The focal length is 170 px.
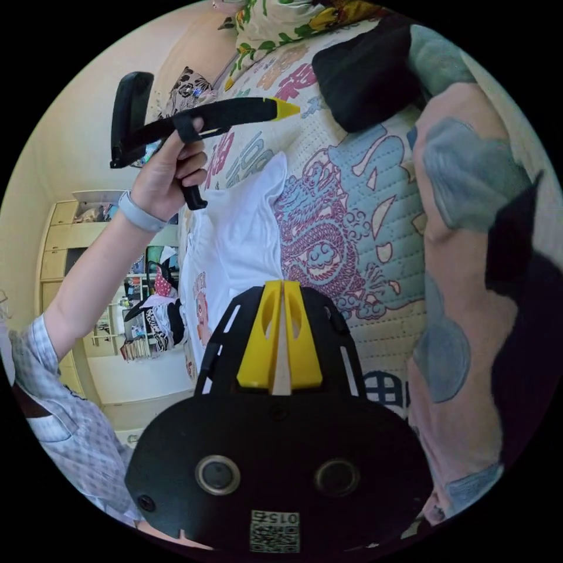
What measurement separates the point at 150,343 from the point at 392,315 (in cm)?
246.4

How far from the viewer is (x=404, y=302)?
87 millimetres

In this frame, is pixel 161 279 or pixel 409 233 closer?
pixel 409 233

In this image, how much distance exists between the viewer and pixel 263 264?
0.18 meters

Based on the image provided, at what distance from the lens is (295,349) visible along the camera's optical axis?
7.1 centimetres

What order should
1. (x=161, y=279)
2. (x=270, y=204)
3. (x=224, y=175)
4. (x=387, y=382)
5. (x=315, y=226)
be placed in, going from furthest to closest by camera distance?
(x=161, y=279) > (x=224, y=175) > (x=270, y=204) > (x=315, y=226) > (x=387, y=382)

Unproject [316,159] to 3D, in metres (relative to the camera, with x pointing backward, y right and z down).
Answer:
(-0.125, 0.032, -0.116)

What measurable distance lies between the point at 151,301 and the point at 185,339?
62.3cm

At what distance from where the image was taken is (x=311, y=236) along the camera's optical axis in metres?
0.14

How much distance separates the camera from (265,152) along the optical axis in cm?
17.9

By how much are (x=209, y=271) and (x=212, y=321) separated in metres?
0.11

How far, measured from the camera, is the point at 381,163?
0.282ft

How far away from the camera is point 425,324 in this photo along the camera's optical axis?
7.7 centimetres

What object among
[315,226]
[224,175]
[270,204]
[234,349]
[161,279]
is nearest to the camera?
[234,349]

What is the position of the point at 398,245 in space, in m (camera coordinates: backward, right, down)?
(-0.088, 0.073, -0.025)

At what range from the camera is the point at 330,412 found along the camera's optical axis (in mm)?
44

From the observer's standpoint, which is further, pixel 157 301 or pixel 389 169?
pixel 157 301

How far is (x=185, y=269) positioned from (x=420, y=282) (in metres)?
0.71

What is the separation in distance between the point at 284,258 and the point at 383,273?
9.1cm

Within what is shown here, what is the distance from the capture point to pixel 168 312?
2.195 feet

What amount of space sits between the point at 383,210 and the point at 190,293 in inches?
23.82

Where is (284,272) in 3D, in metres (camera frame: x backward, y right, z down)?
(-0.159, 0.002, -0.012)

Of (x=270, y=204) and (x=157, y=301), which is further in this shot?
(x=157, y=301)
